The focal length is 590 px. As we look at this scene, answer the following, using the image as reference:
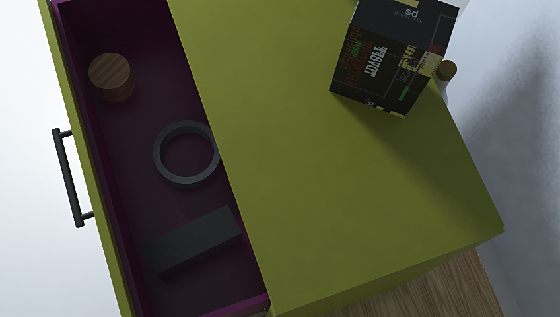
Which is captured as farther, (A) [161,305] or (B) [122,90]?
(B) [122,90]

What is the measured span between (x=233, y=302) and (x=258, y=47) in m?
0.34

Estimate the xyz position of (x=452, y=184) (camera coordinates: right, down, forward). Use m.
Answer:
(0.204, 0.031, 0.703)

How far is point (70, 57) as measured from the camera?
77.4 centimetres

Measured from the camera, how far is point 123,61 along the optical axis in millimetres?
848

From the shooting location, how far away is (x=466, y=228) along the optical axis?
2.251 feet

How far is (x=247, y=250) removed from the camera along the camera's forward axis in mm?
814

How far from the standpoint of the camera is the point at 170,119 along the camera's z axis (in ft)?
2.86

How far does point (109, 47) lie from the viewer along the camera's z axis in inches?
35.59

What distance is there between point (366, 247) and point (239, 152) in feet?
0.60

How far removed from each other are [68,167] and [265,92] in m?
0.27

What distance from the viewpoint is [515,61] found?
4.907 feet

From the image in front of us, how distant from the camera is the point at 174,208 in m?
0.83

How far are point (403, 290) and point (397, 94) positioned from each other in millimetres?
564

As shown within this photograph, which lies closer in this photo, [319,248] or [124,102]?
[319,248]

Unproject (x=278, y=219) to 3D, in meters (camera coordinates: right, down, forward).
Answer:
(-0.002, 0.070, 0.676)

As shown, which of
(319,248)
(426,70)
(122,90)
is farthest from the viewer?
(122,90)

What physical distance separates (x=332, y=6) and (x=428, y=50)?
225mm

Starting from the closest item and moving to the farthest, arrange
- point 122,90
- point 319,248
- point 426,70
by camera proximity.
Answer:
1. point 426,70
2. point 319,248
3. point 122,90

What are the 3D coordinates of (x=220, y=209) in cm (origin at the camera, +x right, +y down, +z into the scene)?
(-7.7, 6.5, 76.6)

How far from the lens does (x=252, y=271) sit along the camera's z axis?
31.67 inches

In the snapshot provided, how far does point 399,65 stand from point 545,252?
118.9 cm

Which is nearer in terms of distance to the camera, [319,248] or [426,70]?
[426,70]
